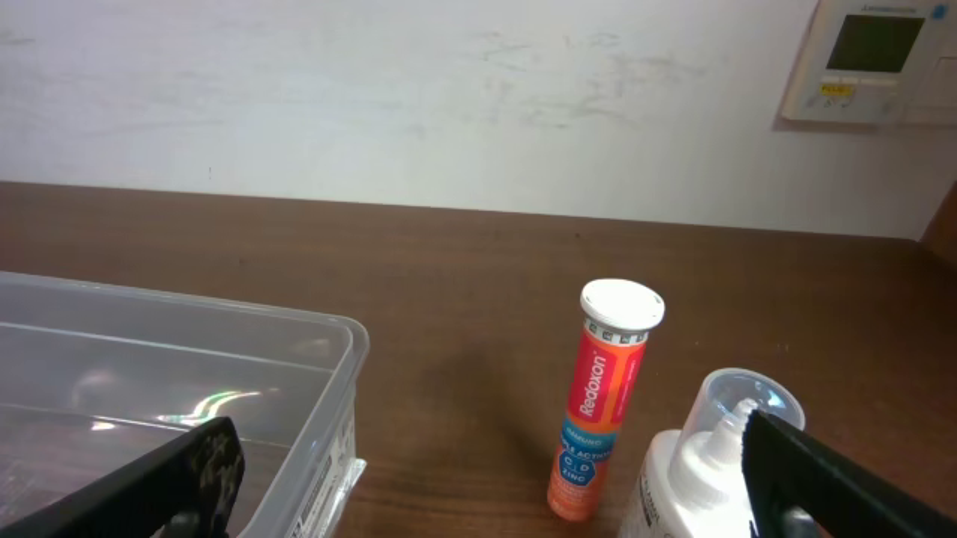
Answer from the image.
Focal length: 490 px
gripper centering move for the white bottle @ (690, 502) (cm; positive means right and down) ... [+7.4, +7.1]
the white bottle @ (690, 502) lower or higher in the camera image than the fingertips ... lower
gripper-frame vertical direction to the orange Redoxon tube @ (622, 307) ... down
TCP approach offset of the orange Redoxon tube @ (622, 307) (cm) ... 10.1
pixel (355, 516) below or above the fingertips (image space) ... below
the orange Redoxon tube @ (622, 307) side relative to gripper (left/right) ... right
